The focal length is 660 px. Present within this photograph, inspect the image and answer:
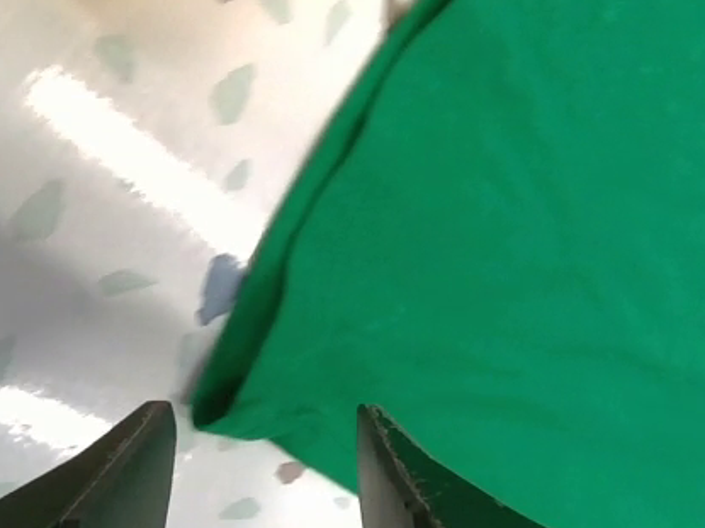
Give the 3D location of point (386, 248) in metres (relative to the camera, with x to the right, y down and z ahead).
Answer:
(0.010, -0.005, 0.211)

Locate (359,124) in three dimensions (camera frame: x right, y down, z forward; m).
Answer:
(0.002, -0.040, 0.197)

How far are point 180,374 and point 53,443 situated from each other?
3.8cm

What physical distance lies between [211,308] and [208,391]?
0.082 feet

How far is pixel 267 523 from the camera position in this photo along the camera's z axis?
0.693 ft

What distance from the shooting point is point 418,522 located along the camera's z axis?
3.24 inches

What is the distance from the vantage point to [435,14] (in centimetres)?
20.4

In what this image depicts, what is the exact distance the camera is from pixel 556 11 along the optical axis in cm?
23.0

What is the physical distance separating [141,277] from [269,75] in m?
0.063

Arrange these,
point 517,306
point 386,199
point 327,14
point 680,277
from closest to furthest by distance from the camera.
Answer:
point 327,14
point 386,199
point 517,306
point 680,277

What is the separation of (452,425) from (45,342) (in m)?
0.150

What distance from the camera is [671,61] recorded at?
0.271 m

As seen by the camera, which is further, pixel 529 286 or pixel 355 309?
pixel 529 286

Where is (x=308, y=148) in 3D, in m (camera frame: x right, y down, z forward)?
(-0.013, -0.032, 0.189)

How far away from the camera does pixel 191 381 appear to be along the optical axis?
18.4 cm

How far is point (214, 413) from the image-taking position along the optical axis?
0.190 meters

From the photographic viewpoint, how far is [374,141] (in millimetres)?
201

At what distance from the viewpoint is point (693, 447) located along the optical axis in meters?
0.353

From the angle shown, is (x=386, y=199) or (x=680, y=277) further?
(x=680, y=277)

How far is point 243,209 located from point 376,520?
9.8cm

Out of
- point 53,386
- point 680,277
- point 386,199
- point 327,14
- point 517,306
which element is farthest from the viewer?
point 680,277

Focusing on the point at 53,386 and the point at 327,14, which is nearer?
the point at 53,386

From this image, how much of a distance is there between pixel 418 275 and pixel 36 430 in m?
0.124
